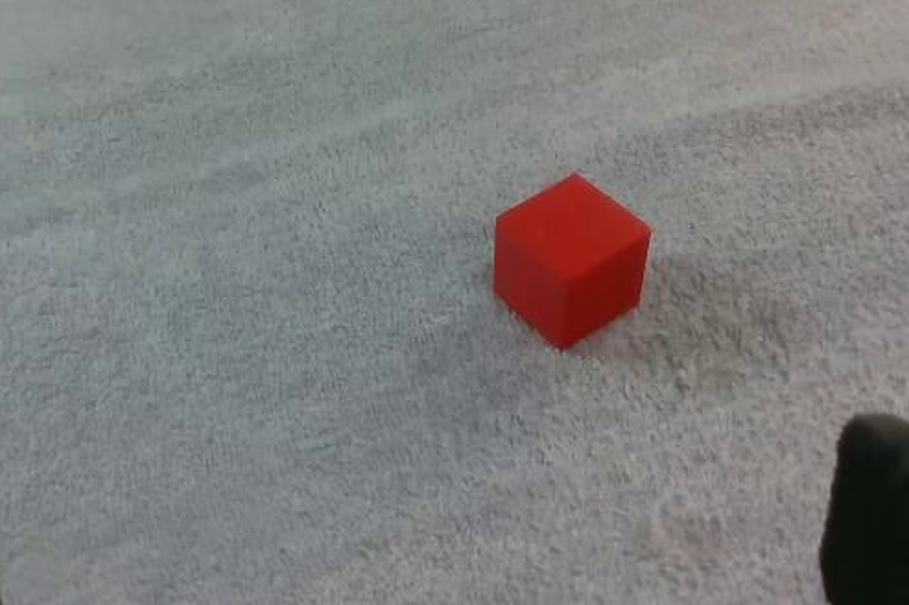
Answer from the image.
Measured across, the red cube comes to 2.3in.
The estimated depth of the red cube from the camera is 15.3in.
